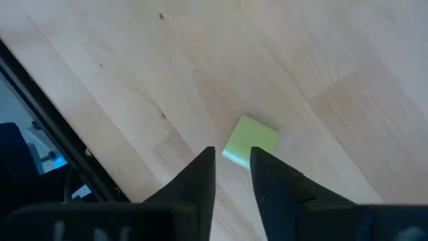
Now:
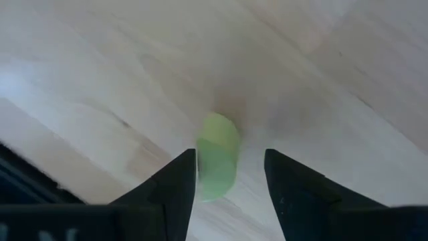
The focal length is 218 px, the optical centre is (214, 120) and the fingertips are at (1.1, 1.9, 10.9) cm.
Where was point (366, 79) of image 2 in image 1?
[345, 129]
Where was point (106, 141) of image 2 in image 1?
[143, 125]
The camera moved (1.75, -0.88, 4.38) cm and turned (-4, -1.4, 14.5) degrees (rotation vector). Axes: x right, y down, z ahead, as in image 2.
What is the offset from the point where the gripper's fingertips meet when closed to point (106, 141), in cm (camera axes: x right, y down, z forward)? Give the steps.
In image 1: (143, 125)
Lens distortion: small
Corrected for the turn = (143, 125) rotated by (4, 1.4, -14.5) degrees = (150, 127)
Shift in x = 150 - 106 = 44 px
Pixels from centre = 150 - 214 = -64 px
Depth = (focal length * move right - pixels from centre * move ahead) / shift = (218 * 1.75 - (-64) * 4.38) / 44 = (381.5 - (-280.32)) / 44 = 661.82 / 44 = 15.0 cm
Right of the camera = (x - centre x) * depth / focal length = (106 - 214) * 15.0 / 218 = -7.4 cm
Down from the camera = (y - centre y) * depth / focal length = (141 - 120) * 15.0 / 218 = 1.4 cm
Offset = (right, down, depth) - fingertips = (-7.4, 1.4, 15.0) - (1.1, 1.9, 10.9) = (-8.5, -0.5, 4.1) cm
Between the fingers? no
